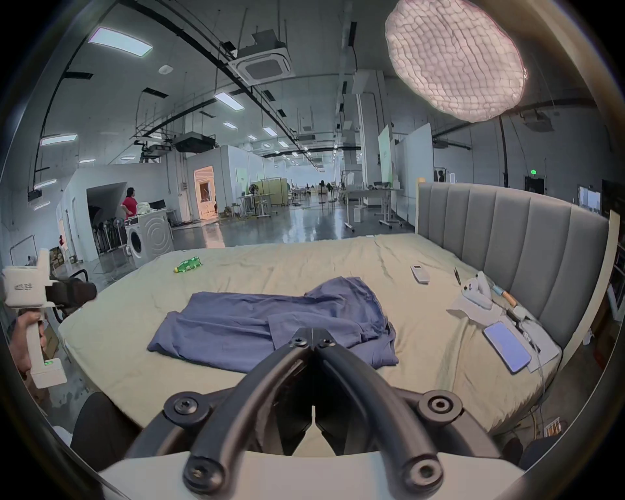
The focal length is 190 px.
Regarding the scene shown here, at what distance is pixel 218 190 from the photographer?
6664mm

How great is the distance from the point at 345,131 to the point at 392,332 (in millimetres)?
7957

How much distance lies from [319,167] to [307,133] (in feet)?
5.89

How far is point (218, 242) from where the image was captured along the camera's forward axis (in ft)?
11.64

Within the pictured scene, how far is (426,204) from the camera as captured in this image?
961mm

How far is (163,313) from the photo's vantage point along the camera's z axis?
495 millimetres

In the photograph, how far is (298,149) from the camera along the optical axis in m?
6.92

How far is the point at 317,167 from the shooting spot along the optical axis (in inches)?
271.19

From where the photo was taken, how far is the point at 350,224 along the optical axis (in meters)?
3.69

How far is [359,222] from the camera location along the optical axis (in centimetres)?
390.7

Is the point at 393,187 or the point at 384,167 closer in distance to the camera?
the point at 393,187

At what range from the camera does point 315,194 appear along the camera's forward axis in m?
7.02

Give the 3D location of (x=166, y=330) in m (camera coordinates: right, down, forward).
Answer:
(-0.445, 0.245, 0.409)

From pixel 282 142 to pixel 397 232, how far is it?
6295 millimetres

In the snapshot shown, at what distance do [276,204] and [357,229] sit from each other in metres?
4.47

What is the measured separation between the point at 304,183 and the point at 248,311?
23.694 feet

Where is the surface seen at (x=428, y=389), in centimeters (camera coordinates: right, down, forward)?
(21.4, 25.8, 23.2)

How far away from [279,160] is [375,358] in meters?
7.81

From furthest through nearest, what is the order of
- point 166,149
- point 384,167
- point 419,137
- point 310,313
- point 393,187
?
1. point 166,149
2. point 384,167
3. point 393,187
4. point 419,137
5. point 310,313

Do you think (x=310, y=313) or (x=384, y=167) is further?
(x=384, y=167)

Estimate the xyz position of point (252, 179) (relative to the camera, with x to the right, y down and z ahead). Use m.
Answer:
(-2.480, -2.900, 7.042)

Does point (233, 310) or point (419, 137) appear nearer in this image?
point (233, 310)

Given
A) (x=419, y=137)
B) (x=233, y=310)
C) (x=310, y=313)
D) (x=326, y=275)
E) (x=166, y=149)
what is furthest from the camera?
(x=166, y=149)
